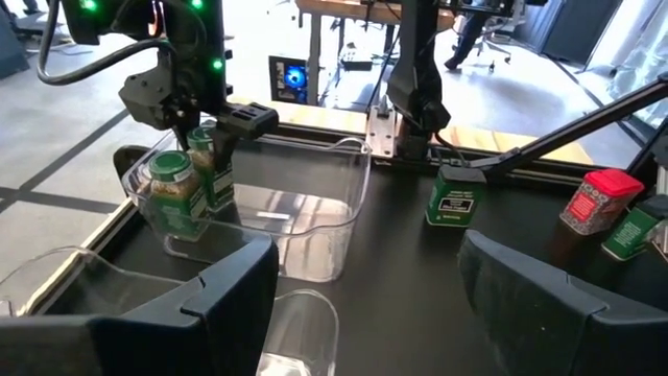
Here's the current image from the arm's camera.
Determine the length of the green-lidded jar at (177, 191).
=> 4.3 inches.
What is the longest measurement of the red-topped container at (609, 189)?
=> 4.0 inches.
How far should the jaws open to grab the red-topped container at (609, 189)?
=> 2.7 inches.
